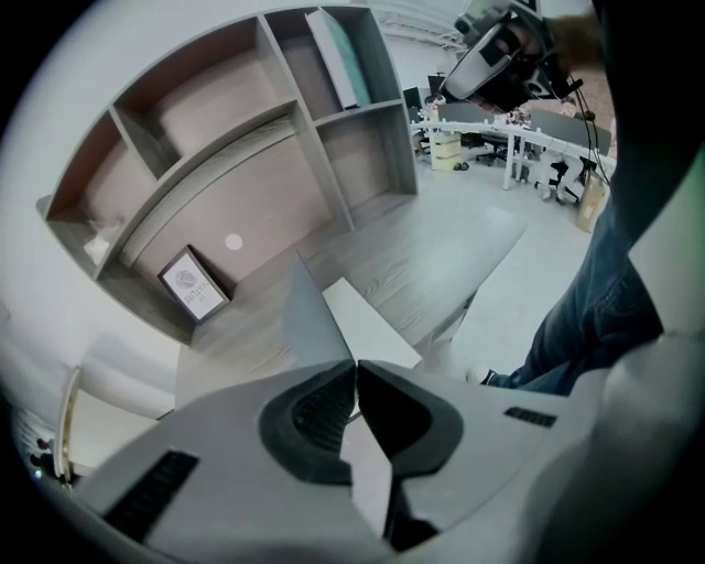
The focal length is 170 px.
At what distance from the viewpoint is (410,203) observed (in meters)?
0.46

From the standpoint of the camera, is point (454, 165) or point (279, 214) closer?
point (279, 214)

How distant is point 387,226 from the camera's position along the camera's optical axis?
41.4 centimetres

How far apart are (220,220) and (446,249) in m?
0.56

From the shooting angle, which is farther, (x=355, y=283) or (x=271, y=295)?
(x=271, y=295)

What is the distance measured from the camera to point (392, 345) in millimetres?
223

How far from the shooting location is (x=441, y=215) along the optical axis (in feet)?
1.25

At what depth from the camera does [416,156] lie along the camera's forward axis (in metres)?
2.90

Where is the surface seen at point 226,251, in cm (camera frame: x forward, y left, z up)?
(41.1, 37.4, 8.6)

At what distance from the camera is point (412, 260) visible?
31.7 cm

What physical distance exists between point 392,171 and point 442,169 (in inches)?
101.42

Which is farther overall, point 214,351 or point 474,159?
point 474,159

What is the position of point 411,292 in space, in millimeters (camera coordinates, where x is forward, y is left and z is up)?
(274, -98, -19)

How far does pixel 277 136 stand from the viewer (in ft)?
1.01

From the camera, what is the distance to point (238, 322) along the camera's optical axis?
36.0cm

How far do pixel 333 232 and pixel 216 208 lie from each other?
12.94 inches

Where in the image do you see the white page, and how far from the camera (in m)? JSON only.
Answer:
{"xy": [372, 327], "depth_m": 0.250}

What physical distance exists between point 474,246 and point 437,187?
0.998ft
